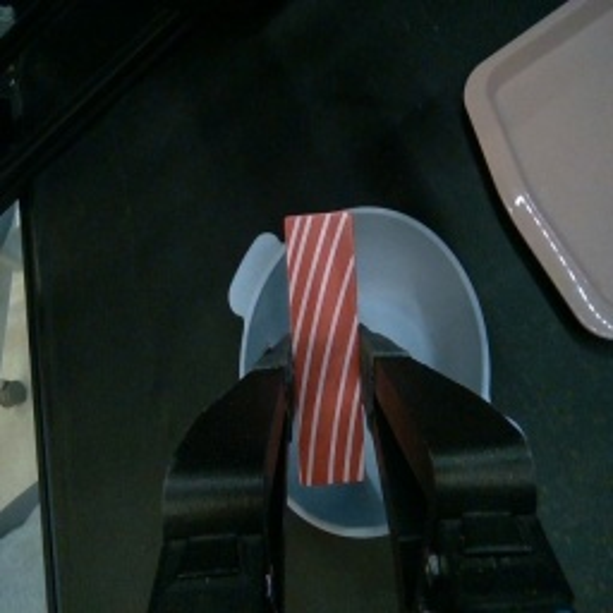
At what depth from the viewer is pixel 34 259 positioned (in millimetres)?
354

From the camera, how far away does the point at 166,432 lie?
25.7 cm

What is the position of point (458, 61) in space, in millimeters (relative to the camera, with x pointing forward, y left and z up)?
(262, -105, 128)

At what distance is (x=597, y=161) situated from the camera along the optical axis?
213 mm

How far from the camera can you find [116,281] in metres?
0.311

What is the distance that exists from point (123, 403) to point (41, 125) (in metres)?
0.253

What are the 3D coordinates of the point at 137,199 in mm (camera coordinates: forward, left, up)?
(329, 150, 69)

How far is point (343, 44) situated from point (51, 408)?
12.62 inches

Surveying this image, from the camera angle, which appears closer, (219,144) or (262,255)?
(262,255)

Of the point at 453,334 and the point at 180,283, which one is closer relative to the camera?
the point at 453,334

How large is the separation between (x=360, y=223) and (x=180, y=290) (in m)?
0.151

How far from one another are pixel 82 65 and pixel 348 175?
0.330 m

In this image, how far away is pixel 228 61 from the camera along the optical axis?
33.9 centimetres

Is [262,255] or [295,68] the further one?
[295,68]

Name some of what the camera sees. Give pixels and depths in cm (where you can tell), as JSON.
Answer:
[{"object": "light-blue bowl", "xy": [446, 283], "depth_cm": 18.7}, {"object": "salmon", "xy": [322, 312]}]

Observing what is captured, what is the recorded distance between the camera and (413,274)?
0.205 metres

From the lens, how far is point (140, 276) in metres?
0.304

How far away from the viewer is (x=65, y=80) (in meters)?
0.406
